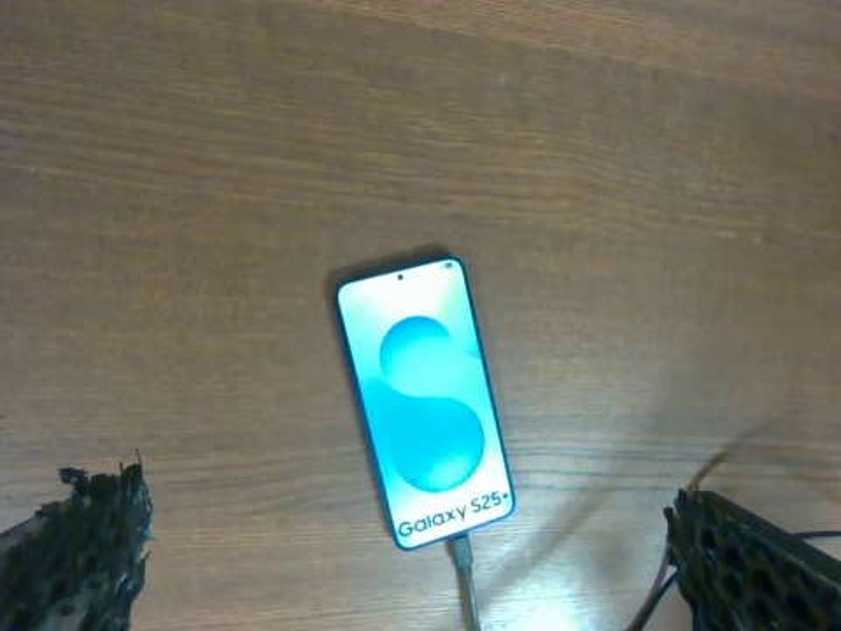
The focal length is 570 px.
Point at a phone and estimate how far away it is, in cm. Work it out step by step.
Pixel: (407, 312)
Endpoints: (396, 269), (456, 533)
Apparent size = √((456 − 396)² + (533 − 269)²) = 271 px
Physical size ≈ 15.6 cm
Distance = focal length × physical size / apparent size = 570 × 15.6 / 271 = 32.8 cm
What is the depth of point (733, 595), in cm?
8.4
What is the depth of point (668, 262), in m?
0.371
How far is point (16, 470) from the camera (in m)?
0.279
